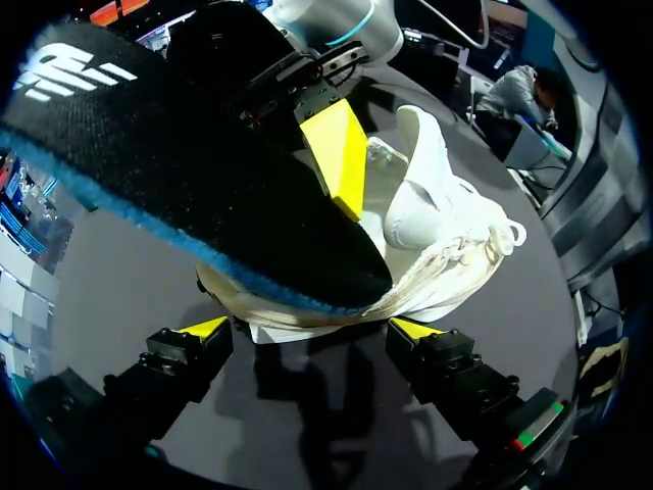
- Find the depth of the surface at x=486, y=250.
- 0.137 m, roughly.
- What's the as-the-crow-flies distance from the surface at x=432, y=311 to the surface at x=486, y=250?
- It's about 0.069 m.
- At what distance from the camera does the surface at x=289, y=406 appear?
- I'd estimate 0.142 m.
